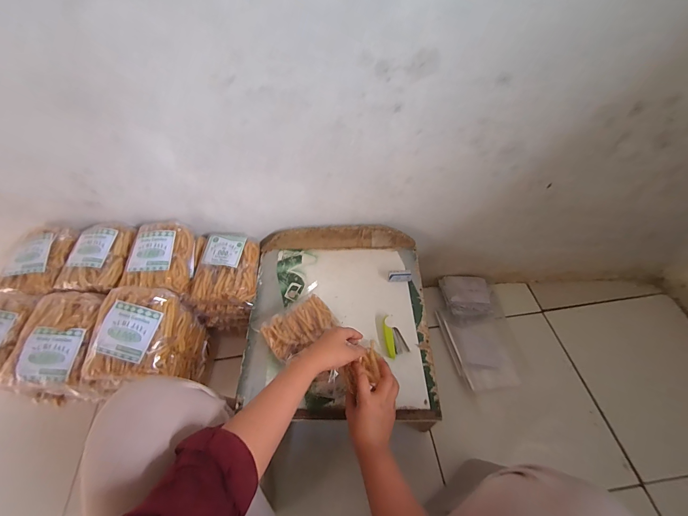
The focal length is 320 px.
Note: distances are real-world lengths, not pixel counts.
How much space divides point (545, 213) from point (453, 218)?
0.698 ft

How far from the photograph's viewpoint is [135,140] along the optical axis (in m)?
0.608

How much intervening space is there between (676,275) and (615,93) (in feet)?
2.218

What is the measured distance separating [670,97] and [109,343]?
3.506ft

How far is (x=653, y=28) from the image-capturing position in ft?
1.491

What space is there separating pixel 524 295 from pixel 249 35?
921 millimetres

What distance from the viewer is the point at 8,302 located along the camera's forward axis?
2.181 ft

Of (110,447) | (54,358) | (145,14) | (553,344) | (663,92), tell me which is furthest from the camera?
(553,344)

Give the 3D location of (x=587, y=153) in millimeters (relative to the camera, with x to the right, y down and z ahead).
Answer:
(470, -201, 610)

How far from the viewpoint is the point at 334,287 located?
0.744 m

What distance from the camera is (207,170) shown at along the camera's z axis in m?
0.661

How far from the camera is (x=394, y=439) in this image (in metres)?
0.754

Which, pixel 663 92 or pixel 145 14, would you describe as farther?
pixel 663 92

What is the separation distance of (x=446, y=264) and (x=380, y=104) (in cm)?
49.2

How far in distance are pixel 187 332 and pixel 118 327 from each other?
0.141m

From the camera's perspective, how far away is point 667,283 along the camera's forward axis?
90.8cm

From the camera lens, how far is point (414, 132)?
580 millimetres

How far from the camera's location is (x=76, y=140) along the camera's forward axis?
605mm

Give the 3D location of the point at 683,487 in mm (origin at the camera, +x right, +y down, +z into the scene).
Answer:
(776, 524, 721)

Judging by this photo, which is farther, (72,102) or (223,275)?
(223,275)

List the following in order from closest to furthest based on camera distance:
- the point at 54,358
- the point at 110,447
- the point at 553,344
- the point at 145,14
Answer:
the point at 110,447
the point at 145,14
the point at 54,358
the point at 553,344

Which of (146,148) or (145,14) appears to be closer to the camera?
(145,14)

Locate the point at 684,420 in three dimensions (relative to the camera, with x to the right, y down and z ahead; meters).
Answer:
(0.788, 0.376, 0.731)
